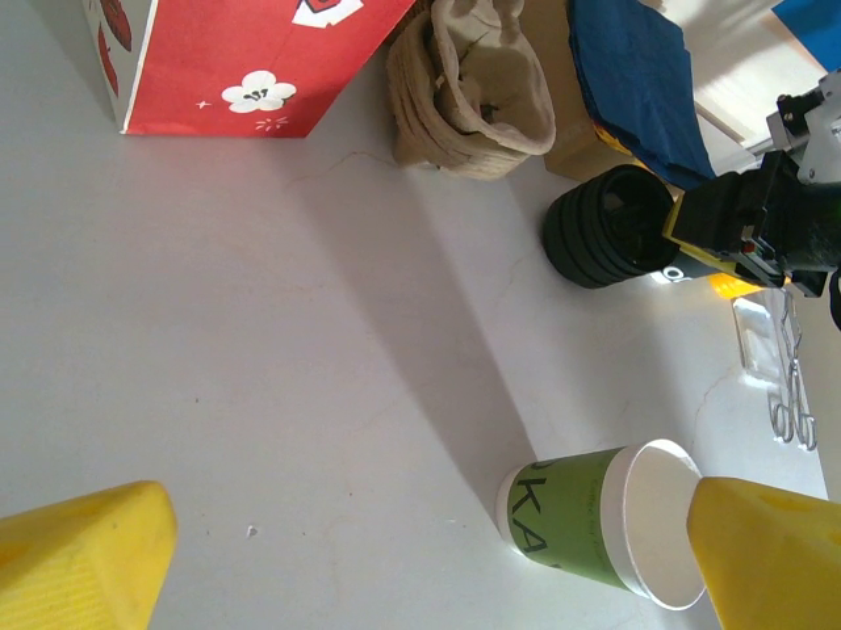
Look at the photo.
Would a leftward sideways sweep of the gripper, in the camera's view, be the direction that could clip the green paper cup?
[A] no
[B] yes
A
To bring the green paper cup within the gripper's grasp, should the gripper travel toward the camera image's left side?
[A] no
[B] yes
A
